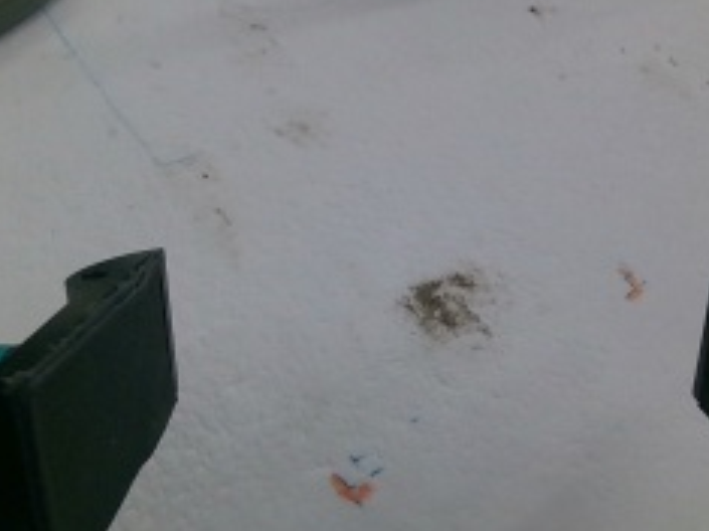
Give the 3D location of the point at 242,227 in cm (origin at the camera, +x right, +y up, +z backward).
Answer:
(-3.0, 1.0, -17.8)

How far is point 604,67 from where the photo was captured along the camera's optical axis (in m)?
0.249

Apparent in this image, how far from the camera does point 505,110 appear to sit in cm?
22.4

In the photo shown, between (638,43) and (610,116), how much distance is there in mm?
55

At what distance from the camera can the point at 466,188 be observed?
0.199 meters

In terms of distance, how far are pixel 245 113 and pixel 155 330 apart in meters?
0.127

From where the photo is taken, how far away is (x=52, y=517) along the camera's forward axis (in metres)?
0.067

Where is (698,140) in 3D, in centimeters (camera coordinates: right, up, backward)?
(12.3, 4.5, -22.8)

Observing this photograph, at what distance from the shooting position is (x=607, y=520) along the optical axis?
142 mm

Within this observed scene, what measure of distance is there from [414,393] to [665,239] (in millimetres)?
98

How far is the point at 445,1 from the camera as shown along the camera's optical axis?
0.263 m

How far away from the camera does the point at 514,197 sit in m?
0.199

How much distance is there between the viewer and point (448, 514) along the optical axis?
0.139m

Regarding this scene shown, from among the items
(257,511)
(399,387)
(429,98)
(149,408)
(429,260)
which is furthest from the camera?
(429,98)

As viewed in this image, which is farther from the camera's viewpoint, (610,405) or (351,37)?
(351,37)

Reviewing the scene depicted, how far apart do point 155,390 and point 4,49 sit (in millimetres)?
168

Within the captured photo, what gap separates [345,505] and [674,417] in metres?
0.085

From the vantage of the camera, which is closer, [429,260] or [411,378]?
[411,378]

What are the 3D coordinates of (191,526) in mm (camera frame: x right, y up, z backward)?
(-32, -52, -131)

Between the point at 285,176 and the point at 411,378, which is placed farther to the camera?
the point at 285,176

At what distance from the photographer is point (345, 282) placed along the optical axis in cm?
17.2

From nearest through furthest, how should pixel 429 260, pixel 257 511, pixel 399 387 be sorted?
pixel 257 511 → pixel 399 387 → pixel 429 260

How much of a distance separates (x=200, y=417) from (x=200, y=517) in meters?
0.021
